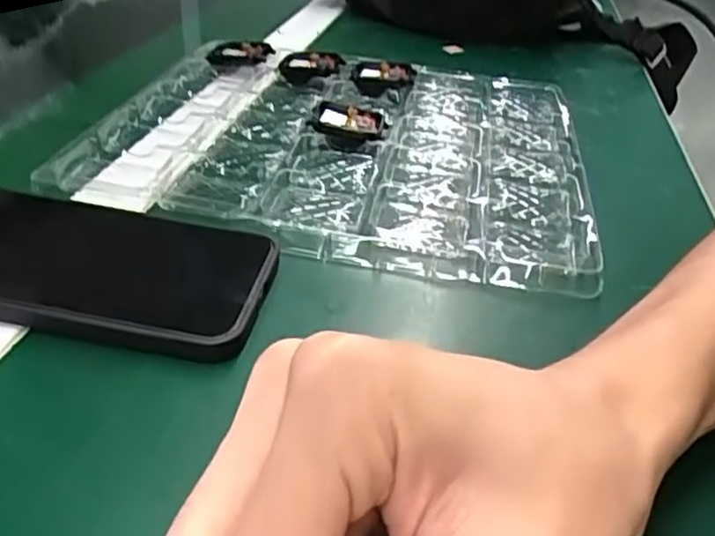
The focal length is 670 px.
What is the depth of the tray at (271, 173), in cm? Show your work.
Edges: (31, 173), (601, 243)
Actual size ≈ 35.8 cm
Apparent size = √((601 - 31)² + (243 - 173)²) = 574 px
Distance = focal length · actual size / apparent size = 670 · 35.8 / 574 = 41.8 cm
